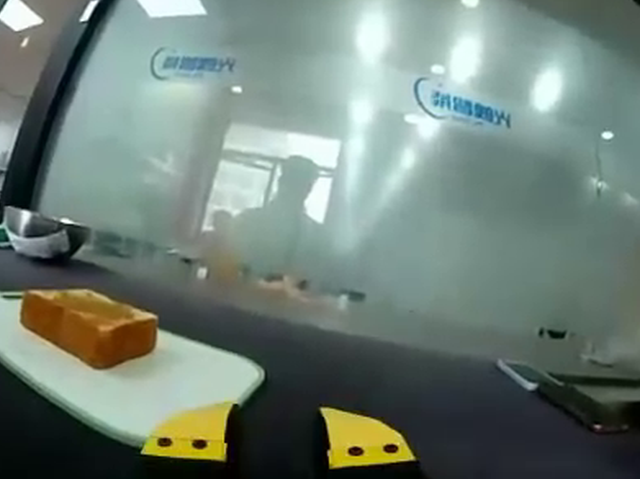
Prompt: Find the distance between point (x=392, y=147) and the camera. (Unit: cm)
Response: about 71.3 centimeters

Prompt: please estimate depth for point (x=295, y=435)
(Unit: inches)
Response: about 8.1 inches

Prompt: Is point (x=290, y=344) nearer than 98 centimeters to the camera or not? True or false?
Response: true

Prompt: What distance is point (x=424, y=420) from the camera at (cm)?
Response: about 26.9 centimeters

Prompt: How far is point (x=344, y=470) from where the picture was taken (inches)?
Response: about 2.7 inches

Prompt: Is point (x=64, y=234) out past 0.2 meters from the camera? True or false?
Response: true

